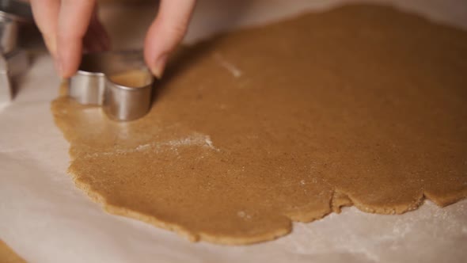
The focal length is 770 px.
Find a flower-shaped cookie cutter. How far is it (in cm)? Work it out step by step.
Position in the image: (109, 88)
Edges: (76, 74), (151, 95)
Size in pixels = sqrt((151 - 76)^2 + (95 - 74)^2) = 78 px
True size ≈ 4.5 cm
Distance from the camera = focal length * true size / size in pixels = 770 * 4.5 / 78 = 44.4 cm
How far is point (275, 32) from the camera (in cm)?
55.4
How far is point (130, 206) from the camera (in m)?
0.39
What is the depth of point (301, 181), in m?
0.41
